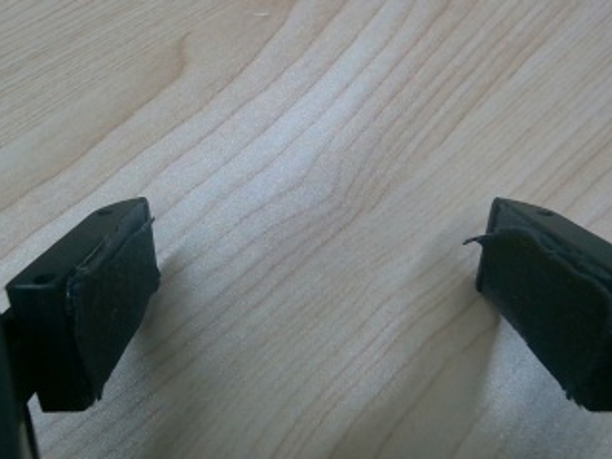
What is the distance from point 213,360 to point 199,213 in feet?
0.124

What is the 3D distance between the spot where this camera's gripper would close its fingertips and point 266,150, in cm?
3.3

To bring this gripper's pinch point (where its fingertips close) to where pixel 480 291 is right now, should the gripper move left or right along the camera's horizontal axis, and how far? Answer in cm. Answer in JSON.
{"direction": "right", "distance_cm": 3.8}

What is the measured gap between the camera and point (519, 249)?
0.270 feet

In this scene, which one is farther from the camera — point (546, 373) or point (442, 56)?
point (442, 56)

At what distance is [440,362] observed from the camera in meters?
0.096

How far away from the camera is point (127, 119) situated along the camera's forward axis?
0.389ft

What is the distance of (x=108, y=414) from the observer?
0.285ft

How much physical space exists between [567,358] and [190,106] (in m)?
0.110

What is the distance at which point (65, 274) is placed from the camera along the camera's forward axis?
0.060m

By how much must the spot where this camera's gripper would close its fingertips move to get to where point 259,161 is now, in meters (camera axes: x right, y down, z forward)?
(-0.018, -0.025, 0.002)

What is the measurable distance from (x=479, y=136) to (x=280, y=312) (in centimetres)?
7.7

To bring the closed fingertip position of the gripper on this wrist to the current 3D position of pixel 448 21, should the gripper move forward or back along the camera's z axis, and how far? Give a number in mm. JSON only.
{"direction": "forward", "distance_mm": 28}

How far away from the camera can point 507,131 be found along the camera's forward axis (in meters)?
0.124

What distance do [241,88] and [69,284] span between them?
0.278 ft

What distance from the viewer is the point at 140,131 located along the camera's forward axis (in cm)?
11.8

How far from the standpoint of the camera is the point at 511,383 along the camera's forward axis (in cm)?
9.5

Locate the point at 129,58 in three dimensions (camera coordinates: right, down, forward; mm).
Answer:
(-56, -55, 128)

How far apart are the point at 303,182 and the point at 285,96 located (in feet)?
0.099

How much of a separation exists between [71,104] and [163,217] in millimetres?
49

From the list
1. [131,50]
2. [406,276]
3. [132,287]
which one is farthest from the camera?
[131,50]

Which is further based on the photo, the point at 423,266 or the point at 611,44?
the point at 611,44

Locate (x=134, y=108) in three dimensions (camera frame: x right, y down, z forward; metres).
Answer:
(-0.051, -0.036, 0.121)

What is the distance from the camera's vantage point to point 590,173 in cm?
11.9

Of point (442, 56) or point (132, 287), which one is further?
point (442, 56)

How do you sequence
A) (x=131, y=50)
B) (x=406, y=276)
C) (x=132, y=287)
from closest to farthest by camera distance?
(x=132, y=287), (x=406, y=276), (x=131, y=50)

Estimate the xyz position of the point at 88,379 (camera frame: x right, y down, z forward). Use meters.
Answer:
(-0.034, 0.024, 0.063)
